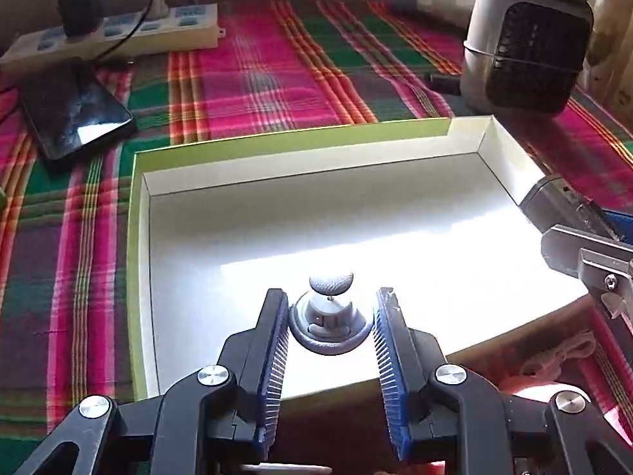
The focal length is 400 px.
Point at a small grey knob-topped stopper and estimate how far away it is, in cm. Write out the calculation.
Pixel: (328, 284)
Opposite edges: (310, 287), (351, 283)
Apparent span = √((351 − 310)² + (287 − 283)²) = 41 px
Real span ≈ 1.1 cm
Depth = focal length × real span ÷ apparent span = 400 × 1.1 ÷ 41 = 10.7 cm
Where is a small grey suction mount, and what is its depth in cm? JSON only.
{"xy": [328, 325], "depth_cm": 10.9}
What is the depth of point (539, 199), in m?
0.148
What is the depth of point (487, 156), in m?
0.281
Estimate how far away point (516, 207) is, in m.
0.255
